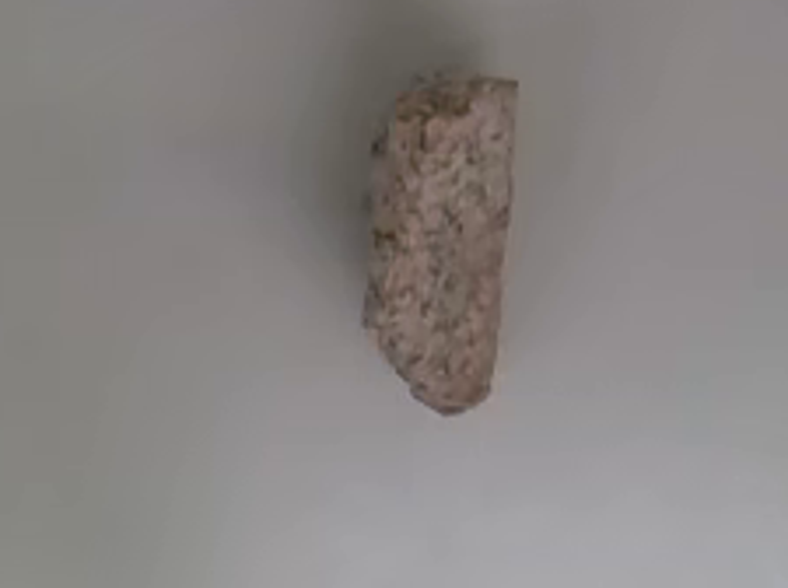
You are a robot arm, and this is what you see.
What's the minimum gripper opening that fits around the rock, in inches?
around 0.9 inches
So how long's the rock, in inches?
around 2.4 inches
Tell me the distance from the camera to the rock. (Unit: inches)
around 9.4 inches
